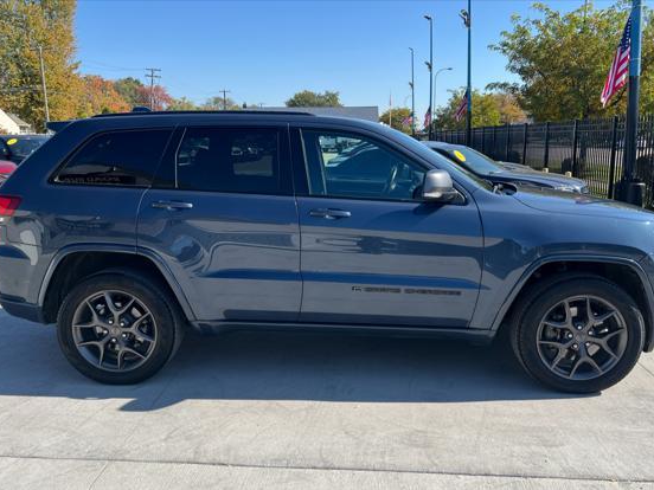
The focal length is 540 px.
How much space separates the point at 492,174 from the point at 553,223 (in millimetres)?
4883

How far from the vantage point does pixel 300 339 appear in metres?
4.71

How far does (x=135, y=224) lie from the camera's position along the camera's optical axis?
363cm

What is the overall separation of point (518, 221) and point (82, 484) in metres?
2.90

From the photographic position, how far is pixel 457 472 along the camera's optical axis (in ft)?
9.32

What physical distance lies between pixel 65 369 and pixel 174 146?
6.31ft

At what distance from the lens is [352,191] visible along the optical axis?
11.9ft

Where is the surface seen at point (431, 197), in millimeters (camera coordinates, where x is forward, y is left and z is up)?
(3409, -661, 302)

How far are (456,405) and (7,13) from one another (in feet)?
217

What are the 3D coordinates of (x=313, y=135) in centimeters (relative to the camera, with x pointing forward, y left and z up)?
(372, 9, 75)

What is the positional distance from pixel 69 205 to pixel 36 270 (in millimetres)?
519

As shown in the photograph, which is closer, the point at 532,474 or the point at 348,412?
the point at 532,474

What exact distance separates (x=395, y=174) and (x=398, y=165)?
7 centimetres

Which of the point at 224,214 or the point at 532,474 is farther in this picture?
the point at 224,214

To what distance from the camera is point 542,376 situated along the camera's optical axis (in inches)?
143

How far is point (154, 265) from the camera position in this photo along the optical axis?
149 inches

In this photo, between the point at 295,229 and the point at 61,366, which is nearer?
the point at 295,229

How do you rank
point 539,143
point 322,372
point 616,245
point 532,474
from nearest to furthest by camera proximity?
1. point 532,474
2. point 616,245
3. point 322,372
4. point 539,143

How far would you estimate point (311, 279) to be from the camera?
358 cm

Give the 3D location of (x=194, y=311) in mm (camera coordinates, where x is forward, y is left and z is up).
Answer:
(3743, 909, -461)

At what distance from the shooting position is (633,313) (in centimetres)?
349

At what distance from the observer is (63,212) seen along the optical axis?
12.1 feet

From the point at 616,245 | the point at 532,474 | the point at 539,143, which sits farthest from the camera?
the point at 539,143
